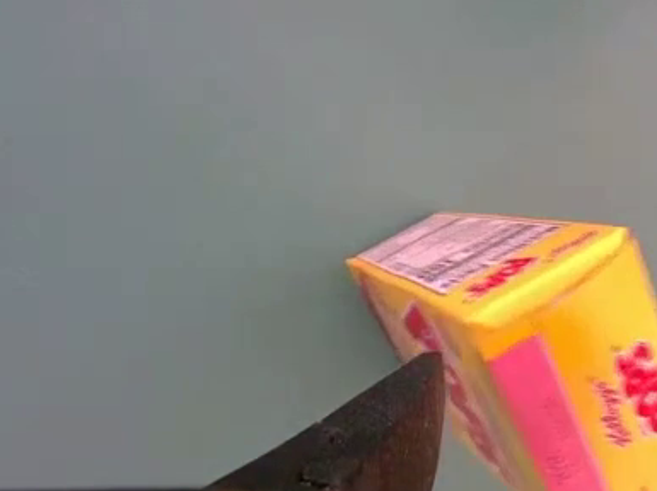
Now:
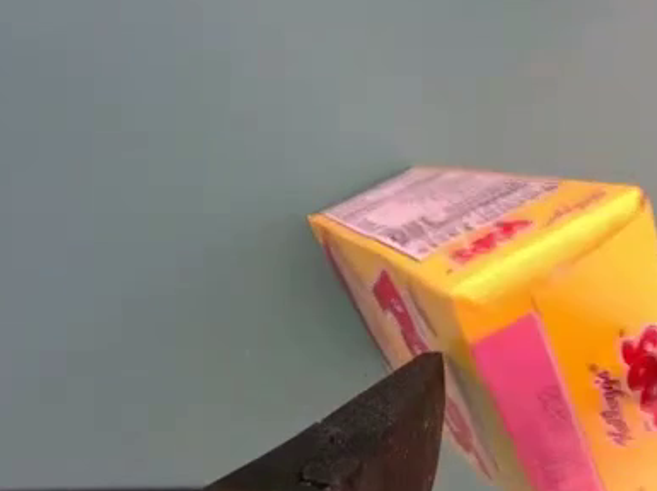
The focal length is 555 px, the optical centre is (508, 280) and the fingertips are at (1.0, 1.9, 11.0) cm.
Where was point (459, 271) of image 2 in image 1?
[476, 302]
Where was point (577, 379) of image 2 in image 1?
[578, 389]
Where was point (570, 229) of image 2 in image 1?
[567, 263]
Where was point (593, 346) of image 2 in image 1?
[590, 361]
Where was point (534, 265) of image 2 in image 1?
[537, 294]
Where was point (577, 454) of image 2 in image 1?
[581, 455]
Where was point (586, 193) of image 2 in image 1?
[580, 233]
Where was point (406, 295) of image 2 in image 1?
[433, 324]
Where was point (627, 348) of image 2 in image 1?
[620, 362]
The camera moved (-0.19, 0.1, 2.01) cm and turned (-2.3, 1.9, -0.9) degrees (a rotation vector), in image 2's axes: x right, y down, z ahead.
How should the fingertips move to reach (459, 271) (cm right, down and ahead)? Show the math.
In image 1: (476, 302)
Lens distortion: small
Corrected for the turn = (476, 302) rotated by (2.3, -1.9, 0.9) degrees = (457, 279)
Shift in y = 279 − 271 = 8 px, too small to triangulate
Depth ≈ 9.4 cm
Right of the camera = (x − centre x) × depth ÷ focal length = (459 − 508) × 9.4 ÷ 555 = -0.8 cm
Down from the camera = (y − centre y) × depth ÷ focal length = (271 − 280) × 9.4 ÷ 555 = -0.2 cm
From the fingertips = (right, down, depth) − fingertips = (-0.8, -0.2, 9.4) − (1.0, 1.9, 11.0) = (-1.8, -2.1, -1.6) cm
Between the fingers? no
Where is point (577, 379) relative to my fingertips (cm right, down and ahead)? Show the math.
In image 1: (578, 389)
Lens distortion: small
Corrected for the turn = (578, 389) rotated by (2.3, -1.9, 0.9) degrees = (557, 367)
Shift in x = 557 − 577 = -20 px
Pixels from centre = 557 − 508 = 49 px
Depth = (focal length × move right − pixels from centre × move ahead) ÷ shift = (555 × (-0.19) − 49 × 2.01) ÷ (-20) = (-105.45 − 98.49) ÷ (-20) = -203.94 ÷ (-20) = 10.2 cm
Right of the camera = (x − centre x) × depth ÷ focal length = (577 − 508) × 10.2 ÷ 555 = 1.3 cm
Down from the camera = (y − centre y) × depth ÷ focal length = (379 − 280) × 10.2 ÷ 555 = 1.8 cm
From the fingertips = (right, down, depth) − fingertips = (1.3, 1.8, 10.2) − (1.0, 1.9, 11.0) = (0.3, -0.1, -0.8) cm
Between the fingers? yes
